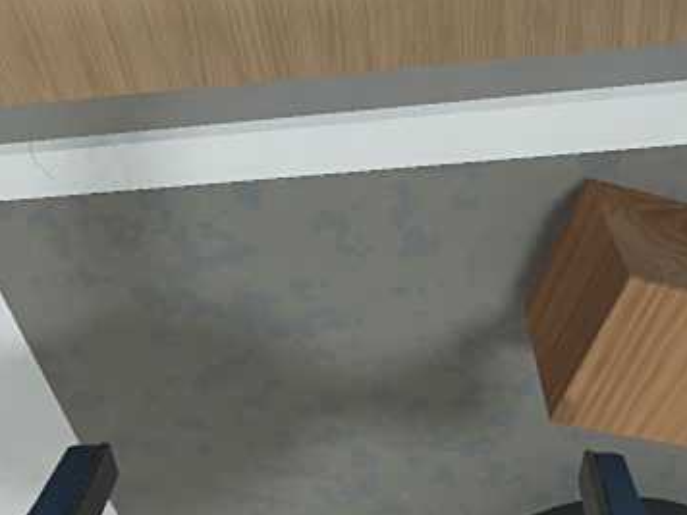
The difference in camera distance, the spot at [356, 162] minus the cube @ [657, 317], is 3.4 cm.
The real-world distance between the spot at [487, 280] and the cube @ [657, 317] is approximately 5.7 cm.
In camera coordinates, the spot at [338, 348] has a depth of 21.5 cm.
